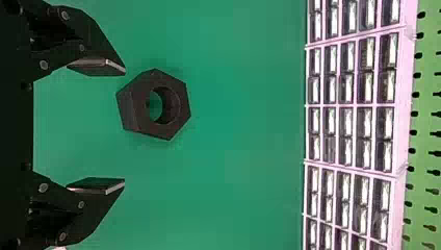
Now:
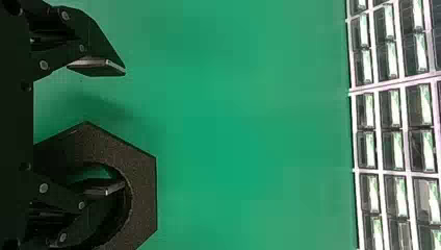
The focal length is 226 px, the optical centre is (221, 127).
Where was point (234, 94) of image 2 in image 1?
[218, 53]
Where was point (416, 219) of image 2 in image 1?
[338, 134]
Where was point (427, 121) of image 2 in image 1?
[351, 68]
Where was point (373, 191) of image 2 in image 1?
[316, 118]
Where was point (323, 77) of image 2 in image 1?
[284, 37]
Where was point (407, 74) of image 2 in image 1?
[342, 34]
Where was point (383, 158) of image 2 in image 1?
[323, 96]
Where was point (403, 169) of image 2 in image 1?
[334, 102]
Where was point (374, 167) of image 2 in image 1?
[318, 102]
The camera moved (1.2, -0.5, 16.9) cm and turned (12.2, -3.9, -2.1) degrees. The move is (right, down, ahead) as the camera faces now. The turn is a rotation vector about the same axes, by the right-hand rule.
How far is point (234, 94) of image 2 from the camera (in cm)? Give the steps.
In image 1: (218, 53)
Lens distortion: small
Corrected for the turn = (218, 53) rotated by (-12.2, 3.9, 2.1) degrees = (235, 104)
Shift in y = 104 - 94 = 10 px
Pixels from centre = 104 - 127 = -23 px
Depth = (focal length · move down - pixels from centre · move ahead) / shift = (226 · (-0.5) - (-23) · 16.9) / 10 = (-113 - (-388.7)) / 10 = 275.7 / 10 = 27.6 cm
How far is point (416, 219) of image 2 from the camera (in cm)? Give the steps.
In image 1: (338, 134)
Lens distortion: small
Corrected for the turn = (338, 134) rotated by (-12.2, 3.9, 2.1) degrees = (361, 190)
Shift in x = 361 - 416 = -55 px
Pixels from centre = 361 - 221 = 140 px
Depth = (focal length · move right - pixels from centre · move ahead) / shift = (226 · 1.2 - 140 · 16.9) / (-55) = (271.2 - 2366) / (-55) = -2094.8 / (-55) = 38.1 cm
